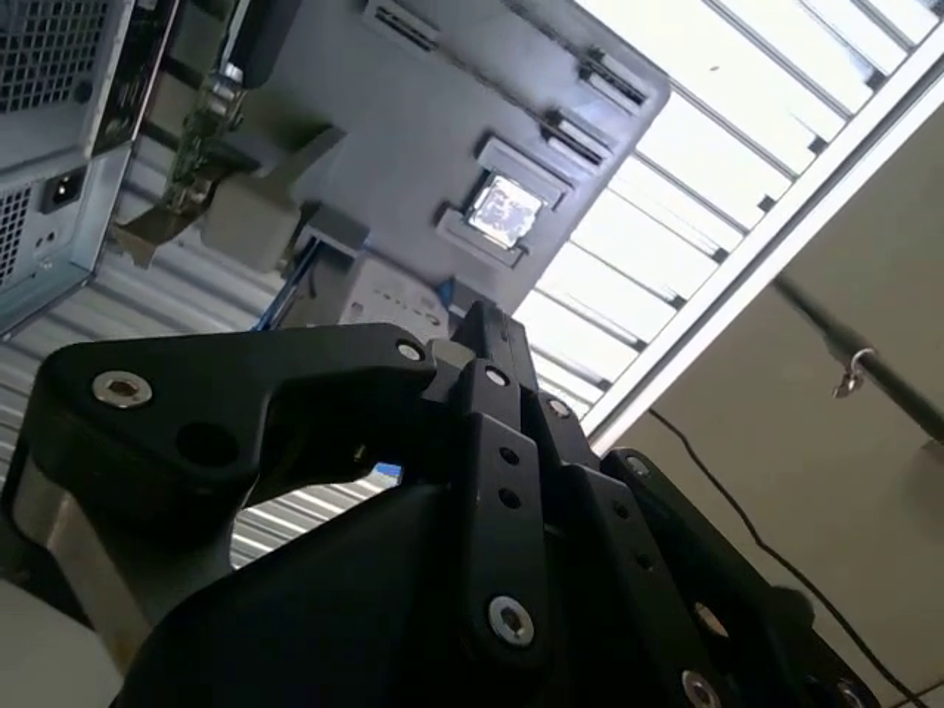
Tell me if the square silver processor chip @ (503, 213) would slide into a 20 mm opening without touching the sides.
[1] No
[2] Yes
[1] No
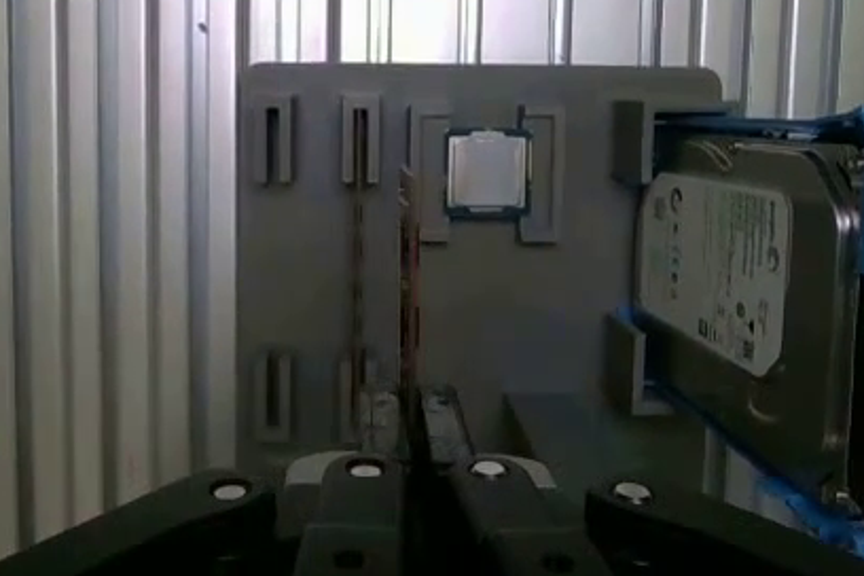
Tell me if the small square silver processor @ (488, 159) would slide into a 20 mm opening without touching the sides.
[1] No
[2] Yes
[1] No
